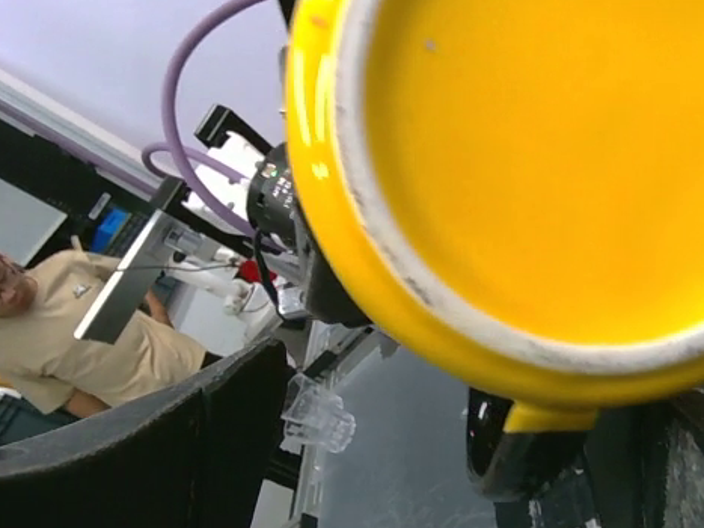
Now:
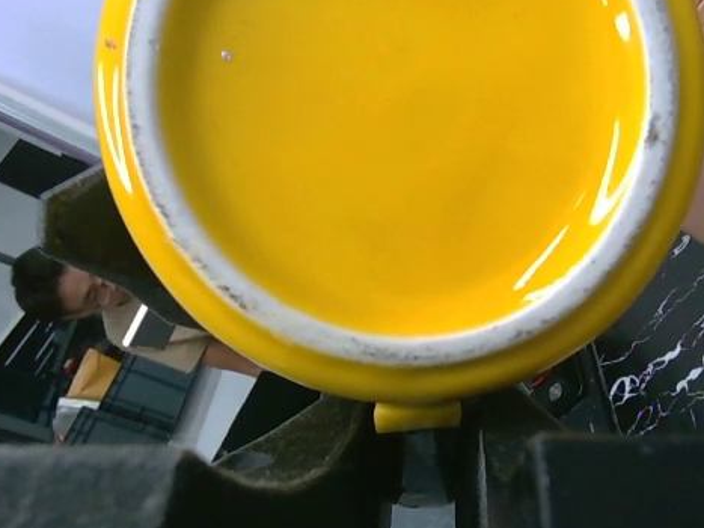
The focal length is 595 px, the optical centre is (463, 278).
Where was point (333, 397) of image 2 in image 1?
on the gripper
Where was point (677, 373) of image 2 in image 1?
hidden
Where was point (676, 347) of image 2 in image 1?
hidden
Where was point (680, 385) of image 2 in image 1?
hidden
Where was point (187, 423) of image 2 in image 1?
hidden
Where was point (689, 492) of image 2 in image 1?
on the gripper
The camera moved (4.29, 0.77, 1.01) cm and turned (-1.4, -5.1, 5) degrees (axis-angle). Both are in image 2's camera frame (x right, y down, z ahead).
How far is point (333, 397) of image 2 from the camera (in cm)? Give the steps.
Match in image 1: it moves with the camera, so can't triangulate
Depth ≈ 9.7 cm
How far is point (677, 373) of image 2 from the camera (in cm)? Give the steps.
Match in image 1: hidden, so can't triangulate
Depth ≈ 51.1 cm
